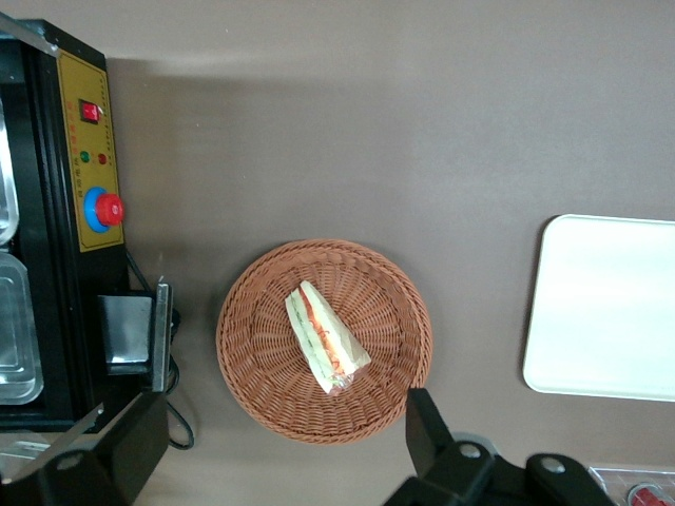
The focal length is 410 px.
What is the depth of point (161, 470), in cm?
65.2
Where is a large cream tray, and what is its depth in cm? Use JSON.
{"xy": [608, 307], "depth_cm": 58.8}
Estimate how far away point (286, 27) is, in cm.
54.0
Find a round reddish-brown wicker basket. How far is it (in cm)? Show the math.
Location: (253, 368)
Endpoints: (215, 342), (431, 342)
Span in the image = 431 - 215 = 216 px
Physical span ~ 29.2 cm
Distance = focal length * physical span / span in the image = 410 * 29.2 / 216 = 55.4 cm
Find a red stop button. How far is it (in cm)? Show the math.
Location: (104, 210)
Endpoints: (109, 193), (109, 226)
Span in the image = 226 - 193 = 33 px
Physical span ~ 4.2 cm
Distance = focal length * physical span / span in the image = 410 * 4.2 / 33 = 52.2 cm
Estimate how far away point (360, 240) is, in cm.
58.5
